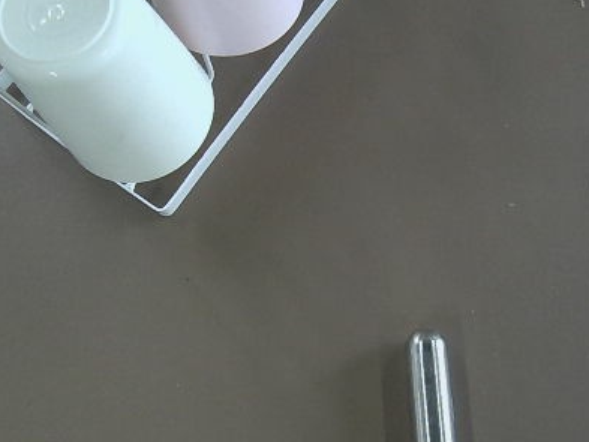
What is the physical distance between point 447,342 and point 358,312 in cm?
5.4

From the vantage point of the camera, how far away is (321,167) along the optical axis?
41.9 cm

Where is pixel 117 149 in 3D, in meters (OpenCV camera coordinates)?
(-0.076, -0.031, 0.312)

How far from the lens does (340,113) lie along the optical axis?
42.5cm

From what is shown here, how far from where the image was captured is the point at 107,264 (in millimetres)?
418

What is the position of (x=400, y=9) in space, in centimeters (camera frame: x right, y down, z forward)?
(6.6, -13.1, 43.6)

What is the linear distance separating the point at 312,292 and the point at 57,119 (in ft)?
0.566

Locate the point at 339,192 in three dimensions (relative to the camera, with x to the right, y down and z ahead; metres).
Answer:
(0.027, -0.017, 0.415)

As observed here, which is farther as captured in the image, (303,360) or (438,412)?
(303,360)

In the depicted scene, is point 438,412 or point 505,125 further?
point 505,125

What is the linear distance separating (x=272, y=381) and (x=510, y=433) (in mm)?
138

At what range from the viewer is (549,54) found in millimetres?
422

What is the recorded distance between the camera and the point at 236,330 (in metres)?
0.403

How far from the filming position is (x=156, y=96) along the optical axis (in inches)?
11.86

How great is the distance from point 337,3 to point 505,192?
0.157 meters

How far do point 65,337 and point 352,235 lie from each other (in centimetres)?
17.5

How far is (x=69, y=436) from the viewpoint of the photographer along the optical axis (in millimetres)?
399

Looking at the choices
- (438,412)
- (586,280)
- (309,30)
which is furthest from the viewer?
(309,30)

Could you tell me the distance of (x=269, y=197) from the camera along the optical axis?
0.418 metres

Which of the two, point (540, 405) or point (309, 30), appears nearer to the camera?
point (540, 405)

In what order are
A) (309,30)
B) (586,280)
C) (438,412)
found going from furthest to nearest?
(309,30) > (586,280) > (438,412)

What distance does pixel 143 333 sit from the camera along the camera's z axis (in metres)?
0.407

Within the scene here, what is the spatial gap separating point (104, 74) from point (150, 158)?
55 mm
